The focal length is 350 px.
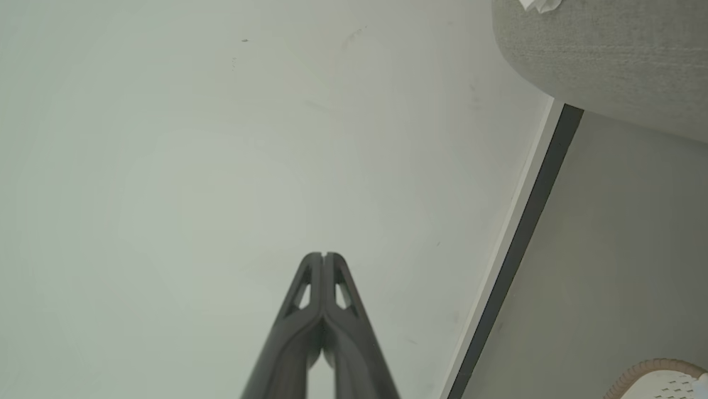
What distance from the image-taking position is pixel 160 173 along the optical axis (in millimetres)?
601

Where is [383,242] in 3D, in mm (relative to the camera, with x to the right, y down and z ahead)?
(59, 88, 708)

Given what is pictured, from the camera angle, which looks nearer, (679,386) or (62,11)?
(679,386)

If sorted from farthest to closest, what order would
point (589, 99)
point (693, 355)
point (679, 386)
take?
point (693, 355), point (679, 386), point (589, 99)

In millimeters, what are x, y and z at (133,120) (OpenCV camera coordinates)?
(-365, -131, 561)

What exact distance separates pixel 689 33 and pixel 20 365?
1.21 m

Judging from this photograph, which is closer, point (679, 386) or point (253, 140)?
point (679, 386)

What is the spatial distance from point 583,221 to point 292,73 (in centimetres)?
55.6

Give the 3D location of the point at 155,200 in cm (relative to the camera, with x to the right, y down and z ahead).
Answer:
(-36.7, 0.0, 61.9)

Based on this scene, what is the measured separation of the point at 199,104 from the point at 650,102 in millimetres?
558

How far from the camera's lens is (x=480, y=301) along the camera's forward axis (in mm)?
792

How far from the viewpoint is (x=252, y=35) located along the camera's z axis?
1.772ft

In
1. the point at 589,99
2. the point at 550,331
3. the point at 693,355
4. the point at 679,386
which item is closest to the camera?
the point at 589,99

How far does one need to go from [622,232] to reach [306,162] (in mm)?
518

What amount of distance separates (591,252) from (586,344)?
0.512ft

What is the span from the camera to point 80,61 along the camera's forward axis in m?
0.52

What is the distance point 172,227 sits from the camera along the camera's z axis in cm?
64.2

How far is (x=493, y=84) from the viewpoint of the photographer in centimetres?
61.3

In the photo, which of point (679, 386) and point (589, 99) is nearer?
point (589, 99)

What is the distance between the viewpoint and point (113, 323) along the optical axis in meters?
0.71

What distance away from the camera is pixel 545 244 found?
28.01 inches

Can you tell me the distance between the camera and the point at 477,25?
1.886 ft

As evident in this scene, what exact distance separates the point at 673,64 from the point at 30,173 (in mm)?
823
